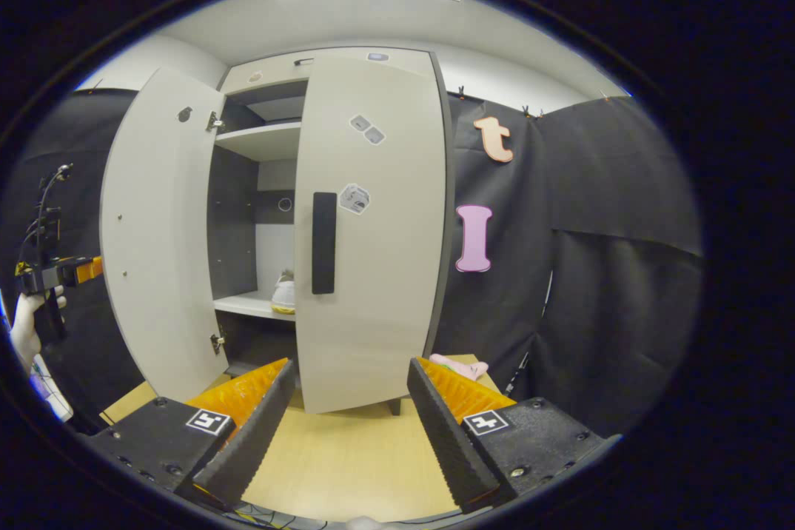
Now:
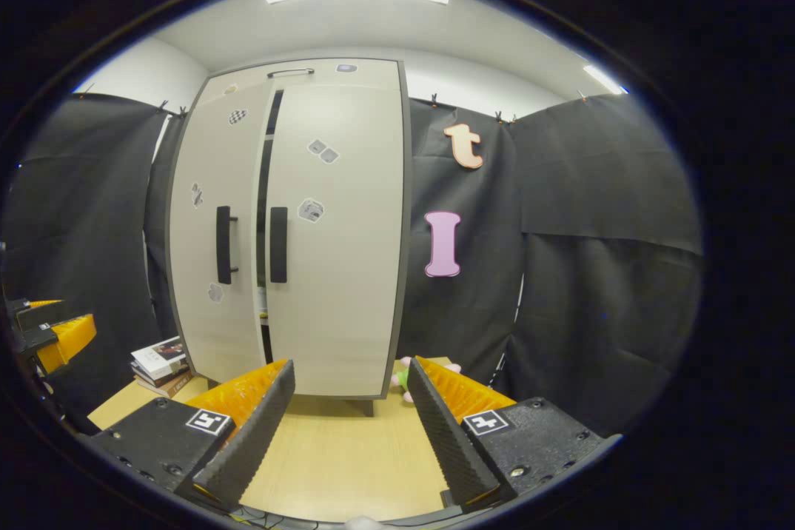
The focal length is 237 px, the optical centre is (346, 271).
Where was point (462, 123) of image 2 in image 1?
[491, 116]
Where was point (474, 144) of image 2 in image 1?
[504, 138]
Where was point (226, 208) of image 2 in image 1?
moved
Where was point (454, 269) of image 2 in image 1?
[484, 264]
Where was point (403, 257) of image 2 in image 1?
[445, 247]
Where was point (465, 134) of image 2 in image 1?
[495, 127]
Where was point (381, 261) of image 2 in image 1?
[424, 253]
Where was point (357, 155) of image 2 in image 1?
[399, 142]
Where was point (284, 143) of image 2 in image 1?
[320, 127]
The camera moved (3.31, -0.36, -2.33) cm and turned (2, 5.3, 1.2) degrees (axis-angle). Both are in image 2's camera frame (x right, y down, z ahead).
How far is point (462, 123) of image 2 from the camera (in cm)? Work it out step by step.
Match in image 1: (491, 116)
Lens distortion: too large to triangulate
Estimated depth ~ 82.0 cm
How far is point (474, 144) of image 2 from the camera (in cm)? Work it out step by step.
Match in image 1: (504, 138)
Lens distortion: too large to triangulate
Estimated depth ~ 83.4 cm
